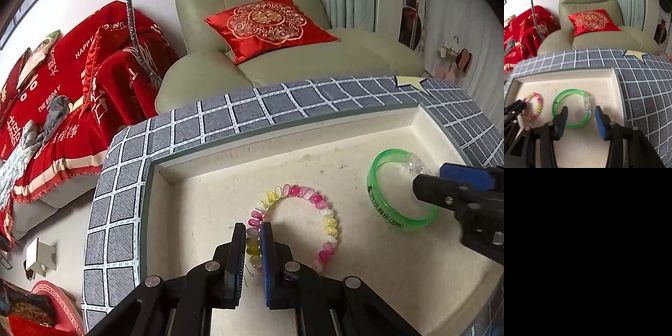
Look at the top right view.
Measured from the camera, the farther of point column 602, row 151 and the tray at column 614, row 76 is the tray at column 614, row 76.
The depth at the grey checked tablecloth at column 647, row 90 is 15.8 centimeters.
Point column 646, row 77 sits 18.0 centimeters from the camera.
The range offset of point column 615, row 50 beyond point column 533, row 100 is 8.7 centimeters.
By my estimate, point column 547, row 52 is 40.1 centimeters from the camera.
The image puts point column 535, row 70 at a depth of 22.5 centimeters.
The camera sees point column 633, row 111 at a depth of 13.6 centimeters.
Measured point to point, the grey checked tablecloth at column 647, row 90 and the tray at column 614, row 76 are 10.4 centimeters apart.
